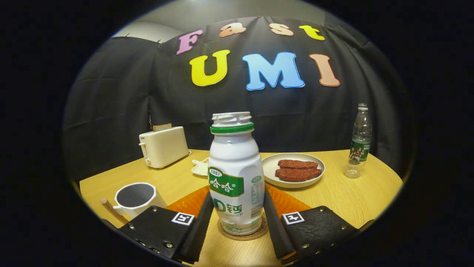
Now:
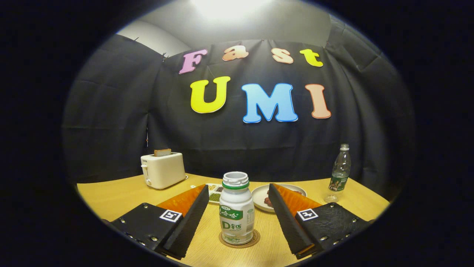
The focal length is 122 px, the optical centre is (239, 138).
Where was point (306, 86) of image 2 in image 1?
[311, 56]
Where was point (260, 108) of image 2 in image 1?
[263, 75]
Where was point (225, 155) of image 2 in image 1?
hidden
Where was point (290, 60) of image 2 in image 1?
[290, 33]
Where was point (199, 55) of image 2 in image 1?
[195, 35]
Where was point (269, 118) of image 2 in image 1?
[273, 85]
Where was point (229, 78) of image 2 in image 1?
[228, 51]
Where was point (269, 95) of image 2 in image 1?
[271, 63]
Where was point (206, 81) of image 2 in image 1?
[205, 56]
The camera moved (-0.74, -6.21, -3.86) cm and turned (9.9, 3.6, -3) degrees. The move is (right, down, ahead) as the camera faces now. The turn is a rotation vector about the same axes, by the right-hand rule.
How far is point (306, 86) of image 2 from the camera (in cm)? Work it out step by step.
In image 1: (311, 56)
Lens distortion: too large to triangulate
Estimated depth ~ 46.7 cm
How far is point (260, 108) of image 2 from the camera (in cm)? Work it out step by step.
In image 1: (263, 75)
Lens distortion: too large to triangulate
Estimated depth ~ 53.7 cm
